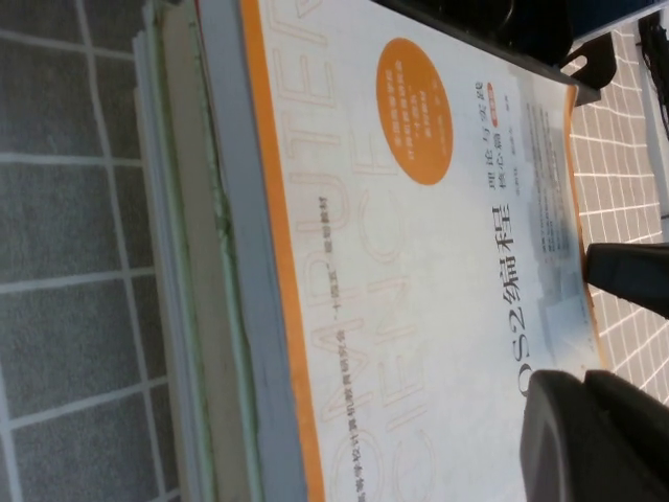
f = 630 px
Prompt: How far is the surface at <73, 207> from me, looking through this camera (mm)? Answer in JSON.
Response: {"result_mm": 240}

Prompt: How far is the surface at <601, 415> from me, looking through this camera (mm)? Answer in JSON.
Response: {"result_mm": 93}

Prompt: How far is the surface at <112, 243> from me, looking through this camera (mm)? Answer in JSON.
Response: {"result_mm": 248}

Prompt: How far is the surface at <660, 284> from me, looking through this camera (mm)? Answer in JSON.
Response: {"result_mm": 379}

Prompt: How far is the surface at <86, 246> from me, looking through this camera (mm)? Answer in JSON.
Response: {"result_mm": 240}

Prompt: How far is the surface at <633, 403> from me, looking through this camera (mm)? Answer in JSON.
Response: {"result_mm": 97}

